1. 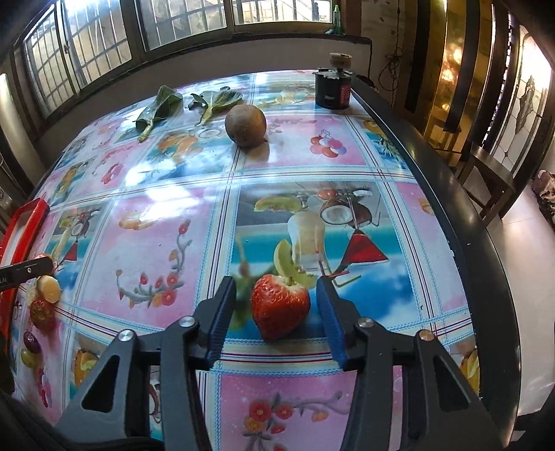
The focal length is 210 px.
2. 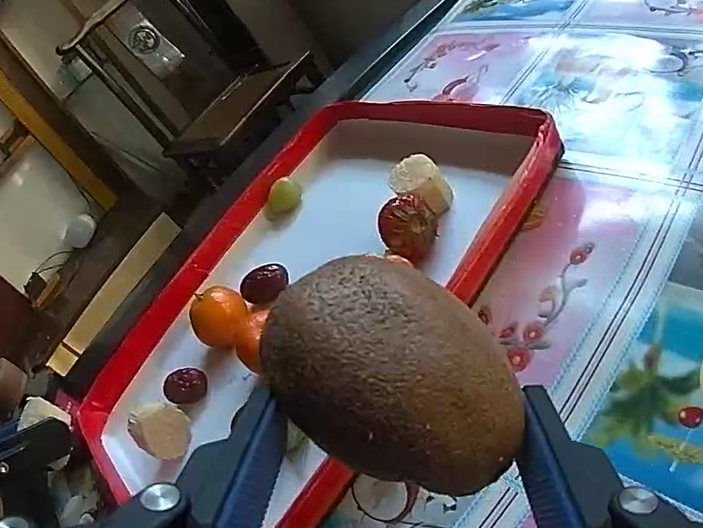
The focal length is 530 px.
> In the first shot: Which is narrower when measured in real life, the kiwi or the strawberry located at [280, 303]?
the strawberry
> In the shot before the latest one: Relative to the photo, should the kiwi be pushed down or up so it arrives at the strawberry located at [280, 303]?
down
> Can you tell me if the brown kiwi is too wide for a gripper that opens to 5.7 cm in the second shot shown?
no
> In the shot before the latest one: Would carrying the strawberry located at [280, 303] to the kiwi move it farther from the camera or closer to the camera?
farther
